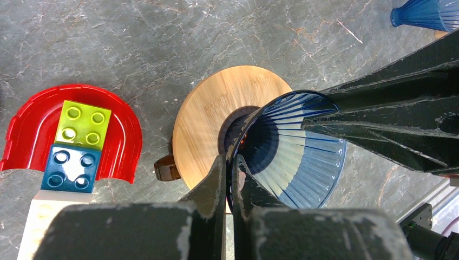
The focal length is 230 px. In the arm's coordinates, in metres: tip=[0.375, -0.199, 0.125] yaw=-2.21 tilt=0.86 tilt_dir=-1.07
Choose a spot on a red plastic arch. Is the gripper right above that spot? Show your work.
Red plastic arch: pixel (27, 135)
Where the gripper would land: (213, 151)
Offset right in the image ≈ -0.128 m
Offset up in the image ≈ 0.012 m
Image right, in the arm's axes = (cos(yaw), sin(yaw)) = (cos(-2.21), sin(-2.21)) = (-0.597, -0.803)
Image up, in the arm's axes = (-sin(yaw), cos(yaw)) = (0.803, -0.597)
Move = offset right × image right + offset up × image up = -0.128 × (-0.597, -0.803) + 0.012 × (0.803, -0.597) = (0.086, 0.096) m
Target = tip + move = (0.375, -0.199) + (0.086, 0.096) = (0.461, -0.103) m
Distance to move = √(0.086² + 0.096²) = 0.129 m
Lined up (within 0.02 m)? 0.129 ≥ 0.02, so no
